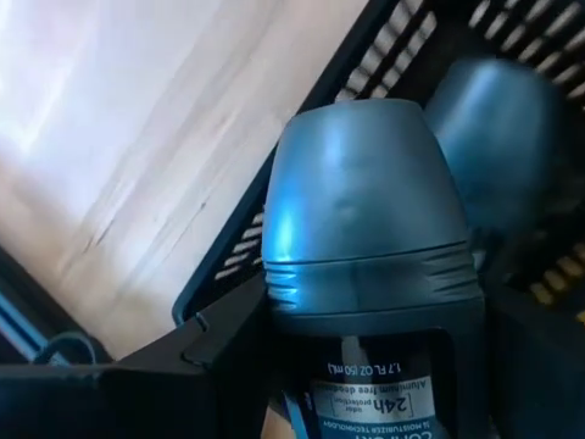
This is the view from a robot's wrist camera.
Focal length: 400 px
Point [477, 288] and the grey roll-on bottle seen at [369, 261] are 2.3 cm apart.
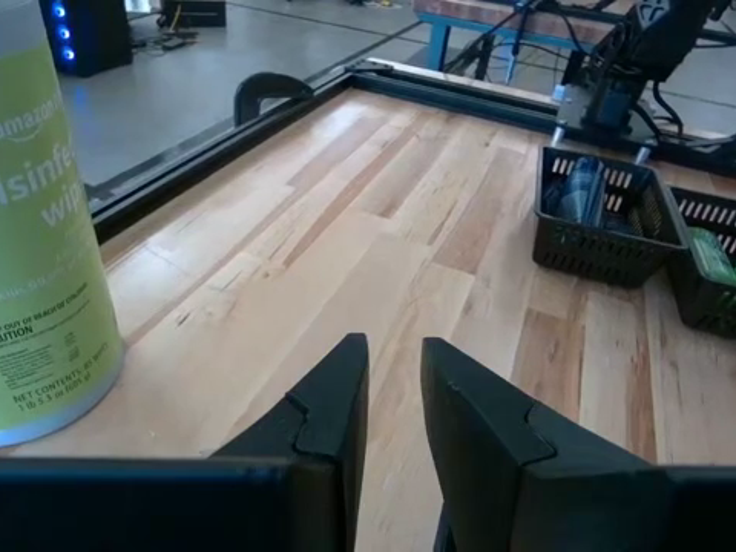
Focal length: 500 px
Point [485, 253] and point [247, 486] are 41.8 cm apart.
